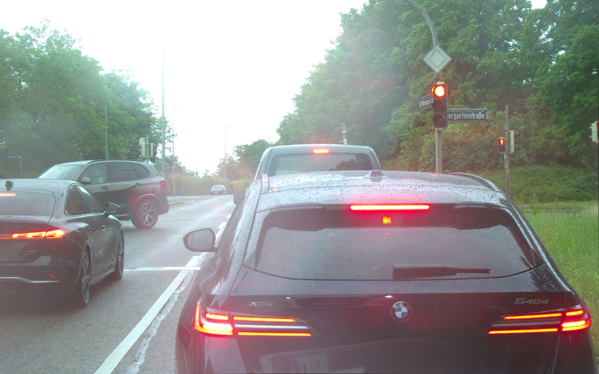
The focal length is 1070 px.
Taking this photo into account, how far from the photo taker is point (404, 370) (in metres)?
4.14

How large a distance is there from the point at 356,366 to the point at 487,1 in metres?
58.7

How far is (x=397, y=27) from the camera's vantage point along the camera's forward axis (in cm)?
6959

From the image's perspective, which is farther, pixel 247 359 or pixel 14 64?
pixel 14 64

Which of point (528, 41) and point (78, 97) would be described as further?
point (78, 97)

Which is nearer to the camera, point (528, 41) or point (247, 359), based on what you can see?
point (247, 359)

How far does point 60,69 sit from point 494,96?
3538cm

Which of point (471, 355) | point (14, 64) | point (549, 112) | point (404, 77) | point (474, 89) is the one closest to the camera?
point (471, 355)

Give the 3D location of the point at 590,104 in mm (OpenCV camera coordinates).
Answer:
(13191, -3505, 48078)

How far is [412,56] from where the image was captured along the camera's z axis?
2440 inches

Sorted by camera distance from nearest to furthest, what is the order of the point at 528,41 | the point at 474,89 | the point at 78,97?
1. the point at 474,89
2. the point at 528,41
3. the point at 78,97

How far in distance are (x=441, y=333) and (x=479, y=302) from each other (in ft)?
0.62

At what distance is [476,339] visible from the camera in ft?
13.6

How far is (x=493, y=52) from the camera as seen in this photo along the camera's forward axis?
61876mm

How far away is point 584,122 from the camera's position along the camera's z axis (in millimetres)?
49384

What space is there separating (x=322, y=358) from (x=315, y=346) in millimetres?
64

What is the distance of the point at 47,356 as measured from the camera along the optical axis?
889cm

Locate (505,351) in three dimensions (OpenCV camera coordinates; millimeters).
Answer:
(797, 641, 4092)

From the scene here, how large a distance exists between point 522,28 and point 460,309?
188 feet

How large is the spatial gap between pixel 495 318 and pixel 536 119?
162 feet

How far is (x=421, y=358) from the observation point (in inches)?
163

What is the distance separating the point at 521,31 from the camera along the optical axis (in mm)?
59444

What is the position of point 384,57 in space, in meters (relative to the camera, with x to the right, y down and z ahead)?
(5.53, -7.91, 67.68)
